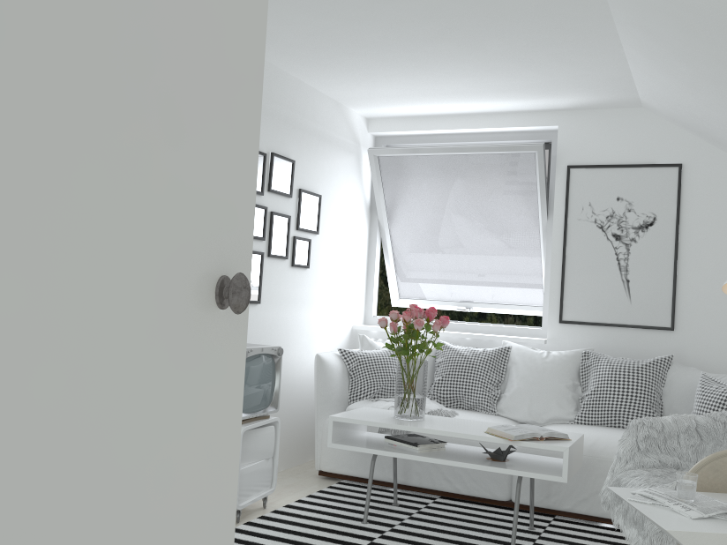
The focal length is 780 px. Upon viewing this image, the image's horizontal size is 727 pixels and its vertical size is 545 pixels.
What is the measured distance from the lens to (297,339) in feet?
16.7

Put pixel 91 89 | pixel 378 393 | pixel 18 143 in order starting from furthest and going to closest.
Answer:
pixel 378 393, pixel 91 89, pixel 18 143

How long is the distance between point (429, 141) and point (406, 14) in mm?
2205

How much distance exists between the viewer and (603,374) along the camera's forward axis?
15.4 feet

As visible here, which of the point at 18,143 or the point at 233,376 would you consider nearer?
the point at 18,143

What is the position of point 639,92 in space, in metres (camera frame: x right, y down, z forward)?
(1.68, -1.10, 4.80)

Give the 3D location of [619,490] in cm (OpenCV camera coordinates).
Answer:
(88, 75, 270)

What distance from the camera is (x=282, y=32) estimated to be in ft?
13.4

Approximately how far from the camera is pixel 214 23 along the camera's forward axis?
745 mm

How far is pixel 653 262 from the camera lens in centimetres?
508

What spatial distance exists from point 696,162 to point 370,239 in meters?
2.36

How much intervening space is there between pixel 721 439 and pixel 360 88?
119 inches

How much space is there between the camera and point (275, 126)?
4721mm

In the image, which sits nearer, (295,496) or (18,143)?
(18,143)

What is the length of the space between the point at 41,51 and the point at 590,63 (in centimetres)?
413

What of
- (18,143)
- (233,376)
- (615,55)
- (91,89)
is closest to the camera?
(18,143)

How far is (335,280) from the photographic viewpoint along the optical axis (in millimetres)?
5558

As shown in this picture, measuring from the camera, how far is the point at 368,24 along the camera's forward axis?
12.8ft

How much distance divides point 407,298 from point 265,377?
2.50m

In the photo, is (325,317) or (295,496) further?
(325,317)

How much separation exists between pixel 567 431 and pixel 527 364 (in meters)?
0.63

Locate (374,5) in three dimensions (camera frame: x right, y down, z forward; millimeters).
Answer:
(51, -1240, 3644)

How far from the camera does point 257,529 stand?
3.69 m
